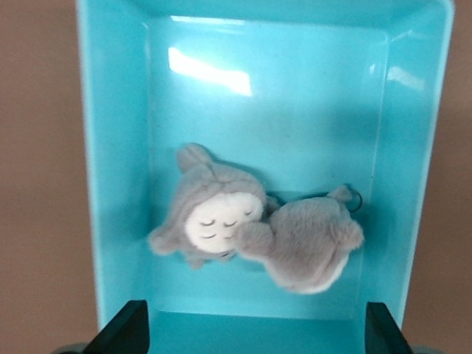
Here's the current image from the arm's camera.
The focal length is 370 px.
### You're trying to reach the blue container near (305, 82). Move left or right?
right

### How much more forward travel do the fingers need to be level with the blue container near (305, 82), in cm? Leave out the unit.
19.3

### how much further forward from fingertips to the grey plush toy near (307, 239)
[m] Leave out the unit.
0.136

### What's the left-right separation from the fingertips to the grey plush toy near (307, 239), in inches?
right 1.3

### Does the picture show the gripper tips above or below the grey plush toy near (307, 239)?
below

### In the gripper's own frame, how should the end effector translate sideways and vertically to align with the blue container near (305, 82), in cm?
right 3.4, then up 14.1

